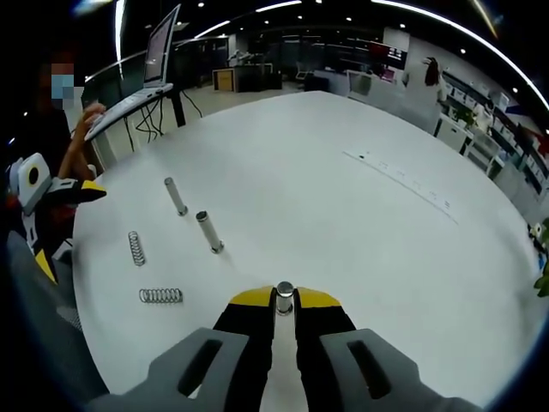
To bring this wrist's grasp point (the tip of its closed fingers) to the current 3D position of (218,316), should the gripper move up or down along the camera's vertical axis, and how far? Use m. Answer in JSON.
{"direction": "down", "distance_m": 0.040}

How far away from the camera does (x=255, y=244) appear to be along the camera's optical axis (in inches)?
8.06

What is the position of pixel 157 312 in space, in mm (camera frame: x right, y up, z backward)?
(-132, -109, -138)

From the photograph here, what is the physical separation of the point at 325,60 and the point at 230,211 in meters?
4.895

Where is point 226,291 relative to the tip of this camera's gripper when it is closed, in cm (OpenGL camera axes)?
(-5.9, -2.0, -3.9)

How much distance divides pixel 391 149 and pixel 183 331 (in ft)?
1.775

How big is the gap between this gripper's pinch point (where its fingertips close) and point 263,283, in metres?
0.054

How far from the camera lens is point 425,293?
0.154 meters

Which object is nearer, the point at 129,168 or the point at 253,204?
the point at 253,204

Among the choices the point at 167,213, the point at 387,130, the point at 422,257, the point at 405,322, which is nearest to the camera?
the point at 405,322

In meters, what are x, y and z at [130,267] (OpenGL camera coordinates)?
(-0.195, -0.074, -0.168)

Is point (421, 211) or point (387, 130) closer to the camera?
point (421, 211)

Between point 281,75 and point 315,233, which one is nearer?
point 315,233

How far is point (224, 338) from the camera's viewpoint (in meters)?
0.053

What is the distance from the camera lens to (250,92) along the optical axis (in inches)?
155.10

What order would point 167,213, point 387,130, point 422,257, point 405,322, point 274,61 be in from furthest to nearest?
point 274,61
point 387,130
point 167,213
point 422,257
point 405,322

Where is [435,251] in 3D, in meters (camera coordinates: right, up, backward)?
(0.228, -0.062, -0.192)

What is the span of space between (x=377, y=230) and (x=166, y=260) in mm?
273

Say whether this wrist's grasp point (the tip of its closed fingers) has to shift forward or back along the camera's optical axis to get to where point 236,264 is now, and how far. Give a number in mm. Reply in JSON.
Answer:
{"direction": "forward", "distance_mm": 60}

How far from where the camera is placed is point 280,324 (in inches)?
5.71

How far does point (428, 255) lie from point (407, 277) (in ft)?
0.202

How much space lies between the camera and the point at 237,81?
3.705 m

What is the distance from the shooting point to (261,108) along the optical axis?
556mm

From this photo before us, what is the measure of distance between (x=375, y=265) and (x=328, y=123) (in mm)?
434

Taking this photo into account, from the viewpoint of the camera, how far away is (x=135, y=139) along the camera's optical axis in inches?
86.63

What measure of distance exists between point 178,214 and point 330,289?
0.722ft

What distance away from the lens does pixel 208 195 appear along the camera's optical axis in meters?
0.258
